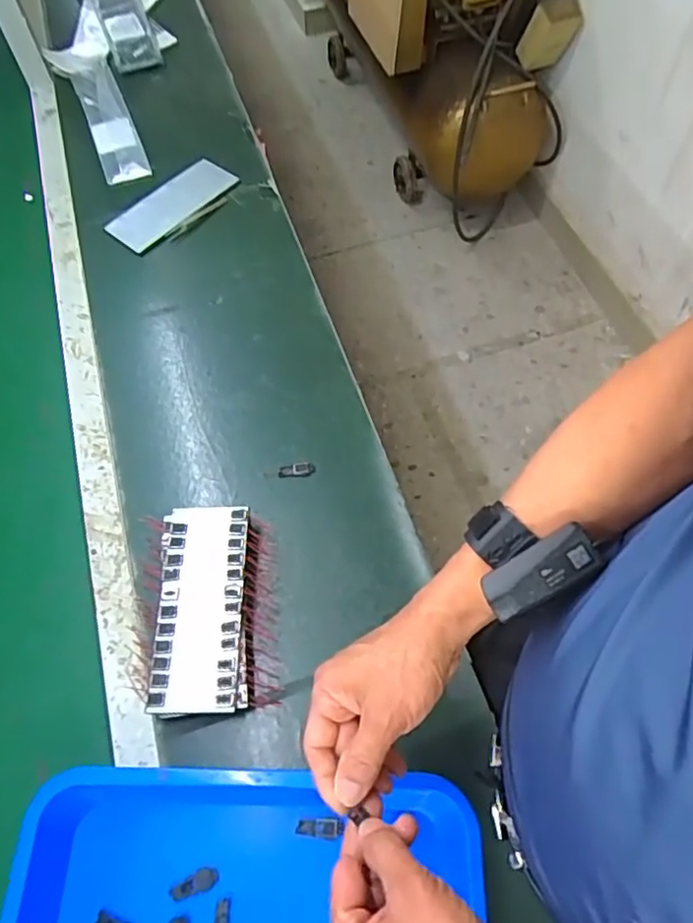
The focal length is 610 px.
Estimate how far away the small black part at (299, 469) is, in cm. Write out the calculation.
Opposite edges: (277, 473), (315, 468)
True size: about 4.3 cm
Size in the image = sqrt((315 - 277)^2 + (473 - 468)^2) = 38 px
Distance from the camera = focal length * true size / size in the image = 610 * 4.3 / 38 = 69.0 cm
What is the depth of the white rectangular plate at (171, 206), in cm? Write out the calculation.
Opposite edges: (119, 242), (227, 170)
True size: about 19.0 cm
Size in the image = sqrt((227 - 119)^2 + (242 - 170)^2) = 130 px
Distance from the camera = focal length * true size / size in the image = 610 * 19.0 / 130 = 89.2 cm
